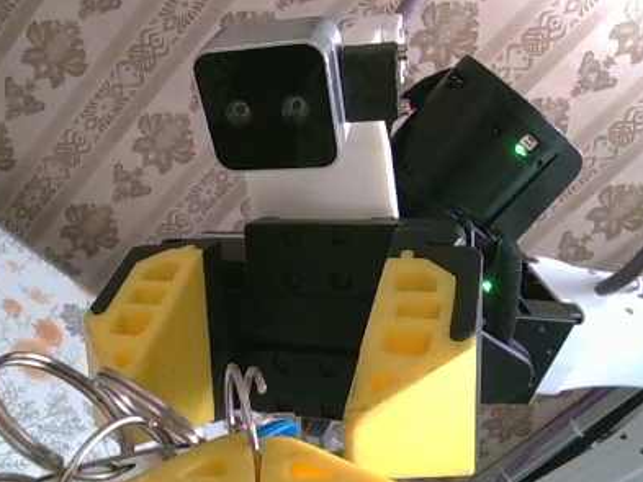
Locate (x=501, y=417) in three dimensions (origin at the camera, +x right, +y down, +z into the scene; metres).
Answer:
(0.229, 0.227, 0.851)

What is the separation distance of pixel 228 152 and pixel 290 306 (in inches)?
2.14

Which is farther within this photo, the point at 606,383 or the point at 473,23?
the point at 473,23

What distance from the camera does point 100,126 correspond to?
25.55 inches

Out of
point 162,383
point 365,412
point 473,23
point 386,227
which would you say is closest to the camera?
point 365,412

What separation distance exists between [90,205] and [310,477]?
661 mm

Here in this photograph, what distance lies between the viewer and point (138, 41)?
2.022ft

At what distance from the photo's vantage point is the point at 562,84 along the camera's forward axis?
672 mm

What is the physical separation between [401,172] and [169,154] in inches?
17.58

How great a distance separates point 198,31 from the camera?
0.62 metres

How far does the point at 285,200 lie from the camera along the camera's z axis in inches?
8.47

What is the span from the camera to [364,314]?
0.677 ft

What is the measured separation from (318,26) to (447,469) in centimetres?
12.3

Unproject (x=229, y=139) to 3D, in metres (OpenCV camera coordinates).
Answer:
(-0.029, -0.032, 0.198)

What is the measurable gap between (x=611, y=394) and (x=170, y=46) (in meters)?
0.67

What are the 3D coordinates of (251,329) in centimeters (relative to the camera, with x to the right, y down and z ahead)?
(-2.4, 3.0, 21.7)

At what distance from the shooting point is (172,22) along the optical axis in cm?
61.2

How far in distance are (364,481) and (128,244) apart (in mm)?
672

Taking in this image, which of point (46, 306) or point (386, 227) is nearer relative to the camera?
point (386, 227)

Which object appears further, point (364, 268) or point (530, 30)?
point (530, 30)

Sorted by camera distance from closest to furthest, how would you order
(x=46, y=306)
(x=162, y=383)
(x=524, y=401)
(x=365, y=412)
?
(x=365, y=412)
(x=162, y=383)
(x=524, y=401)
(x=46, y=306)

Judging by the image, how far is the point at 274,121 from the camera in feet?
0.63

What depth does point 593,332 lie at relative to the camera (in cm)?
33.3
